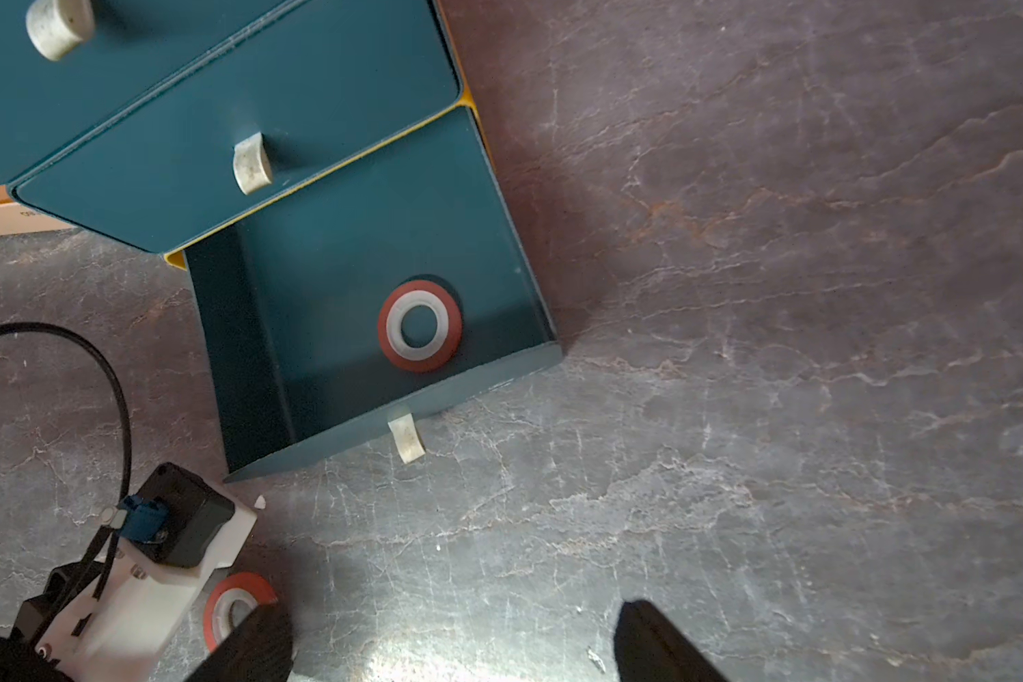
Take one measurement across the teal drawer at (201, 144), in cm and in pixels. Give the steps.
True size ~ 18.5 cm
Edges: (62, 217), (438, 21)
Size in the image = sqrt((438 - 62)**2 + (217 - 21)**2) = 424 px
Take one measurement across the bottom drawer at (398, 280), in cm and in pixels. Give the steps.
True size ~ 19.2 cm
Edges: (209, 359), (515, 232)
Size in the image = sqrt((515 - 209)**2 + (359 - 232)**2) = 331 px
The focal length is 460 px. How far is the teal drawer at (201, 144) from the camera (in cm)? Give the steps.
Distance = focal length * true size / size in the image = 460 * 18.5 / 424 = 20.1 cm
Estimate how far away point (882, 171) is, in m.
0.23
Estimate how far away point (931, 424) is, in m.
0.21
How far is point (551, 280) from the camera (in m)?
0.27
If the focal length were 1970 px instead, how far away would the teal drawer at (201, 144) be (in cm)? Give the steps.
Distance = focal length * true size / size in the image = 1970 * 18.5 / 424 = 86.0 cm
